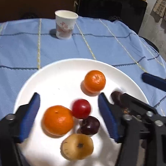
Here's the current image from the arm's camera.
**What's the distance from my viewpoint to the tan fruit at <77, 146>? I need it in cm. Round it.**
12 cm

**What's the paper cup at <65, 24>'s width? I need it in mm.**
61 mm

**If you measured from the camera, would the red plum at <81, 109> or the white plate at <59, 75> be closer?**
the red plum

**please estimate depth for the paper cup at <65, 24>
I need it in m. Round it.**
0.33 m

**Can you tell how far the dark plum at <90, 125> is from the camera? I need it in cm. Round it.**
15 cm

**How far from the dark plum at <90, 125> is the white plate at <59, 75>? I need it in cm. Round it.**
12 cm

